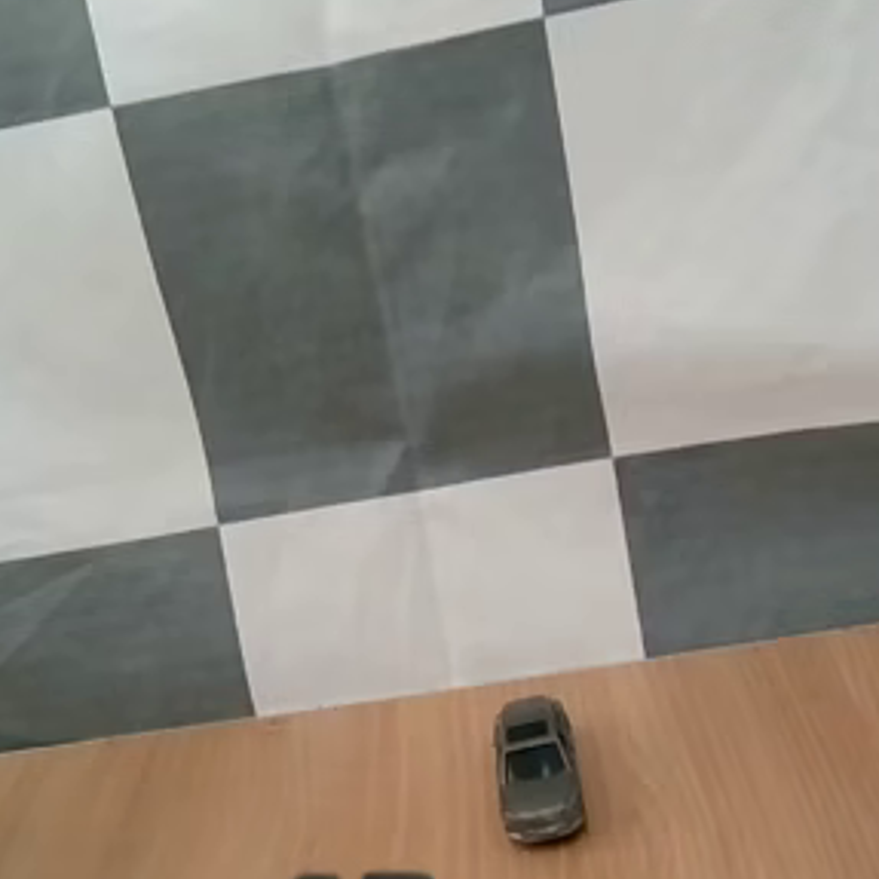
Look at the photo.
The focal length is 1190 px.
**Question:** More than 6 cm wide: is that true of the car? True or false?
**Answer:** False

